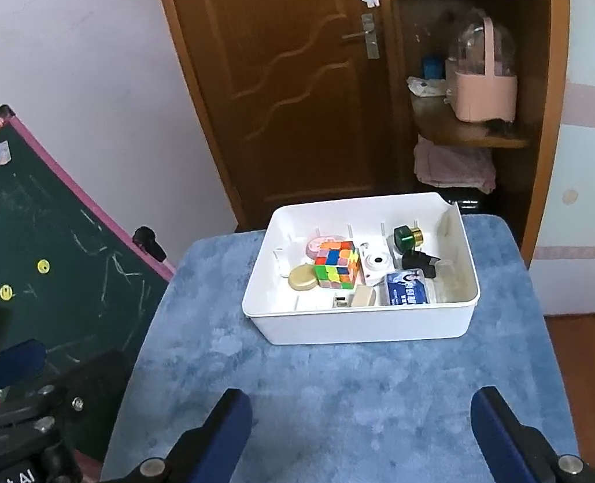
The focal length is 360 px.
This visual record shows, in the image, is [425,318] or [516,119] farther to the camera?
[516,119]

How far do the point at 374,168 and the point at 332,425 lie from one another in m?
1.288

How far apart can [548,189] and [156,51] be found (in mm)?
1395

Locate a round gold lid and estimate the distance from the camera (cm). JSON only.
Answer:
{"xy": [303, 278], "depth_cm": 56.9}

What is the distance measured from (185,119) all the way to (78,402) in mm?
1471

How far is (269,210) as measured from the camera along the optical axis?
1779mm

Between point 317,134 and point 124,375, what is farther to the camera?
point 317,134

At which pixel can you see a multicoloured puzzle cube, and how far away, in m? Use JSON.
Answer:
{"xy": [338, 266], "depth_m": 0.516}

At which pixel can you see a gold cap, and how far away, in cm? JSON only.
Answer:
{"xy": [418, 236], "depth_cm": 55.7}

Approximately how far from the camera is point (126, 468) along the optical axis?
0.399m

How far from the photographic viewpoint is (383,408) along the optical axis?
383mm

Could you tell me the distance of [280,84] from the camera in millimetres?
1356

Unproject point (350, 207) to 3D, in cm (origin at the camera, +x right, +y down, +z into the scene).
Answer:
(8.6, -5.7, 59.2)

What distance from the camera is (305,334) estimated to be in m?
0.462

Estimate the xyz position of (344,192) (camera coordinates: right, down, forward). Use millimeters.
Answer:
(210, -229, 1628)

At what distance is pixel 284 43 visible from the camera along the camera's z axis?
123.7 cm

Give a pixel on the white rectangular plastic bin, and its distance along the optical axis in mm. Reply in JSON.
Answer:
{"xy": [299, 332], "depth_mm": 461}

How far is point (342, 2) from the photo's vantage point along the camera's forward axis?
1086 mm

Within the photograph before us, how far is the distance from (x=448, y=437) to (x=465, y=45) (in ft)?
2.913

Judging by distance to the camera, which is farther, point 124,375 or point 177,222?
point 177,222

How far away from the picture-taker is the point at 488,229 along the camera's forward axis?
57.1cm
